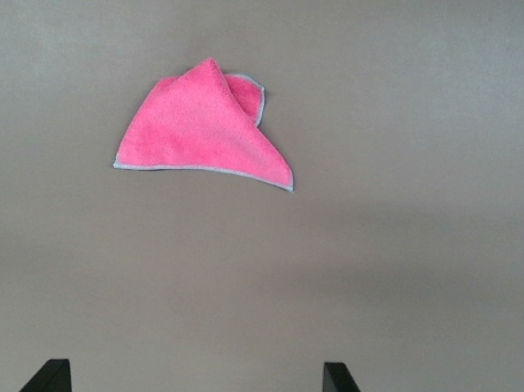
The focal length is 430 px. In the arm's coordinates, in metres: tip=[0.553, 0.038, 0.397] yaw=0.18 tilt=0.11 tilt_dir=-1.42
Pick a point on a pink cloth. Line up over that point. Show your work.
Pink cloth: at (198, 119)
Spot straight below the gripper: (218, 191)
Gap right in the picture ≈ -0.022 m
Gap up in the picture ≈ 0.091 m
Picture right, in the arm's axes = (cos(yaw), sin(yaw)) = (cos(0.18), sin(0.18)) = (0.984, 0.179)
Picture up, in the arm's axes = (-sin(yaw), cos(yaw)) = (-0.179, 0.984)
Move = gap right × picture right + gap up × picture up = -0.022 × (0.984, 0.179) + 0.091 × (-0.179, 0.984) = (-0.038, 0.086) m
Target = tip + move = (0.553, 0.038) + (-0.038, 0.086) = (0.515, 0.124) m
Distance to move = √((-0.038)² + 0.086²) = 0.094 m
Lined up before moving (within 0.02 m)? 0.094 ≥ 0.02, so no
